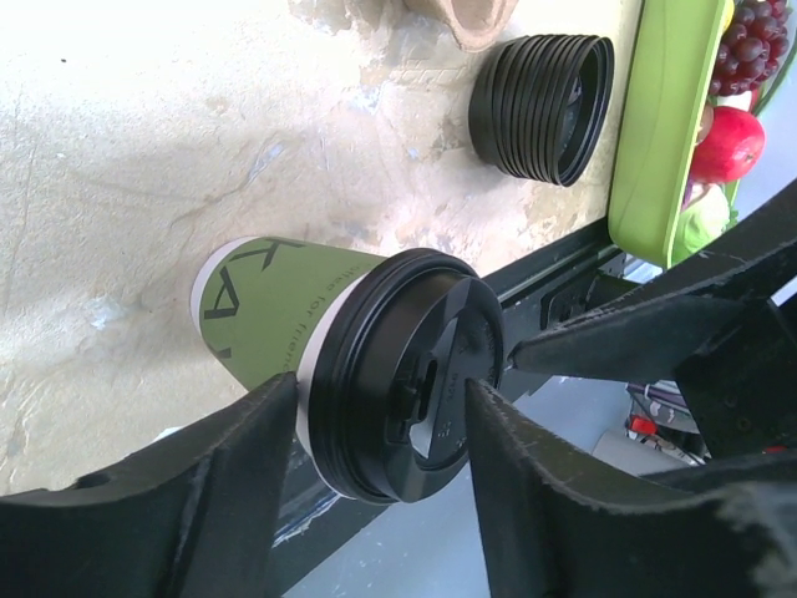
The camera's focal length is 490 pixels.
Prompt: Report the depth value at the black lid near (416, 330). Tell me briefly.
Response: The depth is 141 mm.

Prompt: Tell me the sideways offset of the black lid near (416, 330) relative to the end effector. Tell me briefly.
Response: 11 mm right, more or less.

